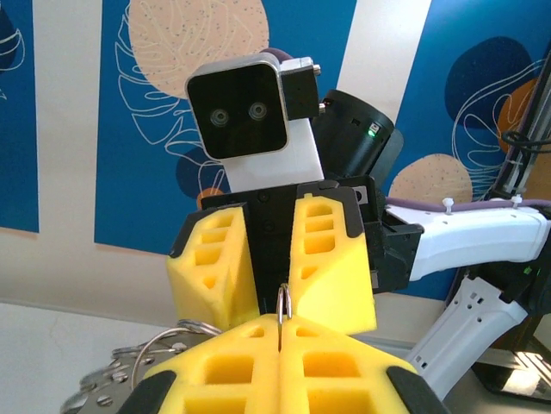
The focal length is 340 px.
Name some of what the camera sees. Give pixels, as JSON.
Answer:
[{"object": "keyring", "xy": [284, 304]}]

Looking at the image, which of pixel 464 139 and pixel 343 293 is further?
pixel 464 139

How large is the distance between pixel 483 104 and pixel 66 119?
77.2cm

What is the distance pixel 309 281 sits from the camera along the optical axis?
3.92 inches

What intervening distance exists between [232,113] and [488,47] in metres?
0.635

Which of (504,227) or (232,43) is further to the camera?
(232,43)

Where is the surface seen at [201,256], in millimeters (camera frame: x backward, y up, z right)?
(-127, -19, -28)

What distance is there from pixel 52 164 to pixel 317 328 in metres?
0.722

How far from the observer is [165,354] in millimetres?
93

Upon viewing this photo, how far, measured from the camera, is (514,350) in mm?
854

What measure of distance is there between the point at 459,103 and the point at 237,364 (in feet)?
2.257

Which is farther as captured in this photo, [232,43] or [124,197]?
[124,197]

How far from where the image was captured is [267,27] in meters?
0.577

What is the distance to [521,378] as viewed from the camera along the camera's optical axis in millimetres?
737

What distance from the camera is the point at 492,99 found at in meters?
0.620

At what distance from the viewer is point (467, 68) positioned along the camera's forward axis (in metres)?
0.603

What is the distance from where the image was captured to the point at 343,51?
59.1 centimetres

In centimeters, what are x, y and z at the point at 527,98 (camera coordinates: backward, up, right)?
(-62.1, 19.9, 46.6)
